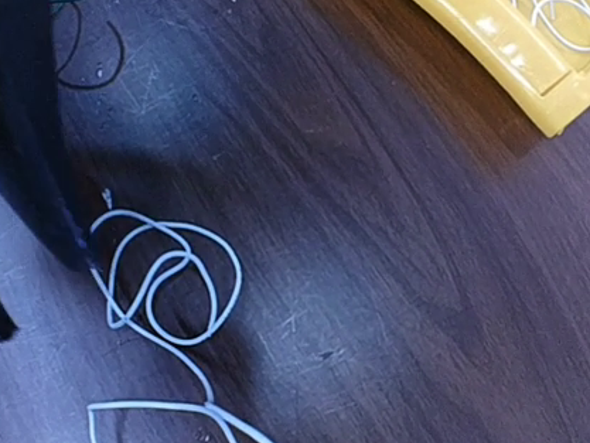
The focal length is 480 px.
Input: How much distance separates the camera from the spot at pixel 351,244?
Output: approx. 7.3 in
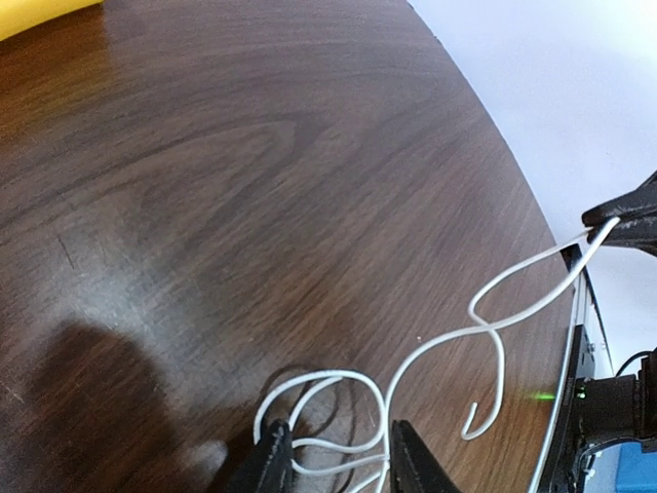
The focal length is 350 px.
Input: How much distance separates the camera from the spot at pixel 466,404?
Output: approx. 6.3 in
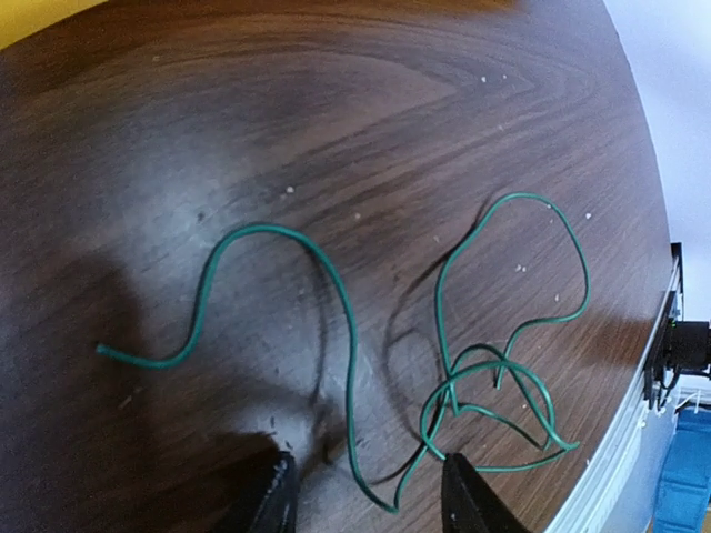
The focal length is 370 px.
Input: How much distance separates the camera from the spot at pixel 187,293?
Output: approx. 3.2 in
